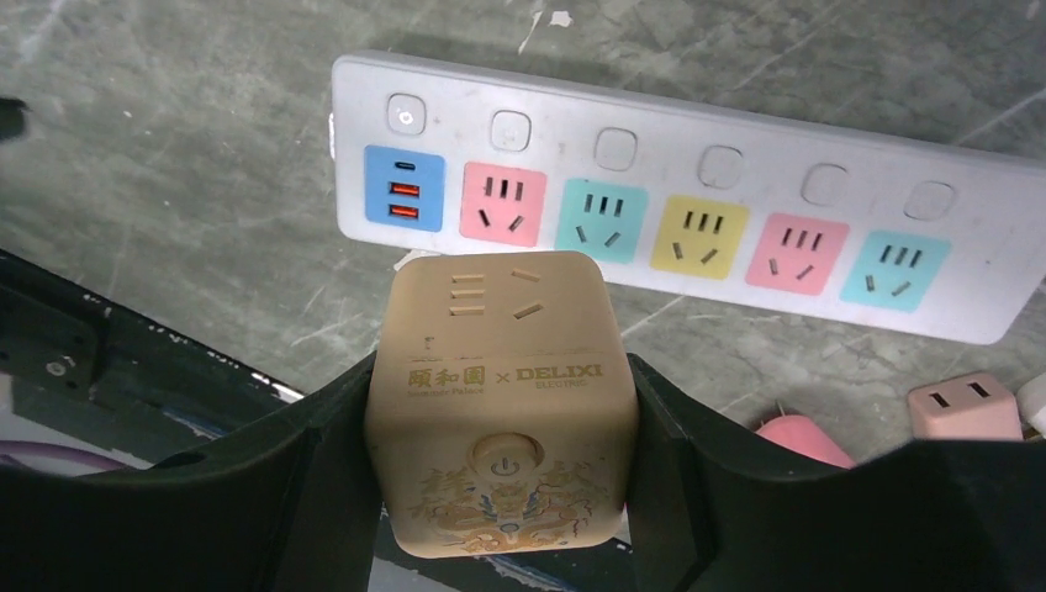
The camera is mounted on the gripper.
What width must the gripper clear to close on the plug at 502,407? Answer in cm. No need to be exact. Looks like 5 cm.
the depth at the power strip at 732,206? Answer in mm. Close to 217 mm.
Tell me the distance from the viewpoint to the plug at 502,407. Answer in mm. 103 mm.
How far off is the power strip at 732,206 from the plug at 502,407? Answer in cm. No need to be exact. The distance is about 15 cm.
